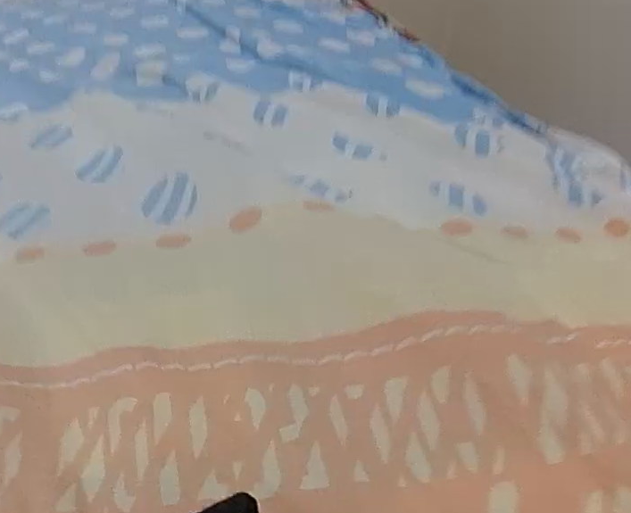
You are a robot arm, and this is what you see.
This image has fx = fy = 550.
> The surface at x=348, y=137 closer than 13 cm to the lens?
No.
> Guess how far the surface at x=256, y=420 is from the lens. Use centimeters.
15.2 cm.
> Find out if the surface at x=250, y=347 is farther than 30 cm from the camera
No.
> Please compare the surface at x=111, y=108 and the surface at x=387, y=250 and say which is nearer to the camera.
The surface at x=387, y=250.
